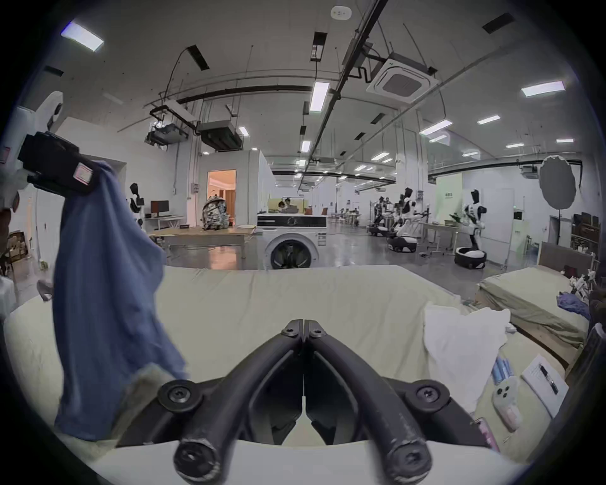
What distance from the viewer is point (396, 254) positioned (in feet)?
12.66

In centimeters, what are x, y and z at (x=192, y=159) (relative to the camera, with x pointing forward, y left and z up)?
(518.6, 393.3, 296.1)

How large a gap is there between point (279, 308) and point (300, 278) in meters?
0.28

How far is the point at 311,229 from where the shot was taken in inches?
58.31

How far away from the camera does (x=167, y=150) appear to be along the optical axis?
463.2 centimetres

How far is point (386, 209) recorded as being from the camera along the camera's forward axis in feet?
21.29

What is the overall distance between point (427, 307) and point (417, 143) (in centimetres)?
743.6

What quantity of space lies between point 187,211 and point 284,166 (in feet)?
15.38

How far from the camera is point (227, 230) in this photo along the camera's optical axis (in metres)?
1.37

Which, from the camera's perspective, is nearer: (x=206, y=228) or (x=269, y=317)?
(x=269, y=317)

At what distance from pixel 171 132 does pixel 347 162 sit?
7.16m

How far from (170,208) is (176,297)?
6.25m

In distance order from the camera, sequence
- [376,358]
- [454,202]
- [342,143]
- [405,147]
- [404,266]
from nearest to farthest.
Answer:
[376,358], [404,266], [454,202], [405,147], [342,143]

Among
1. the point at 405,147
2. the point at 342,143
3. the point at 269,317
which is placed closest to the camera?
the point at 269,317

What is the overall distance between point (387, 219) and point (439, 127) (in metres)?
3.96

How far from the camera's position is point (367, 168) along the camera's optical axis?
7543 mm

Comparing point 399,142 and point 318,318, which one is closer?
point 318,318

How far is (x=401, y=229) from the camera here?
396.1 centimetres

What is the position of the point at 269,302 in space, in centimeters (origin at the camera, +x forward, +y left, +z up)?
(60.3, 11.8, -21.1)

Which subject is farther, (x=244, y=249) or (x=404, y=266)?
(x=404, y=266)

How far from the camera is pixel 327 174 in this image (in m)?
7.36

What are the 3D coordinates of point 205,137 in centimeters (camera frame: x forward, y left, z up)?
(448.0, 304.3, 328.6)

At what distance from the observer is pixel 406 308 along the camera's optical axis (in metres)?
0.54
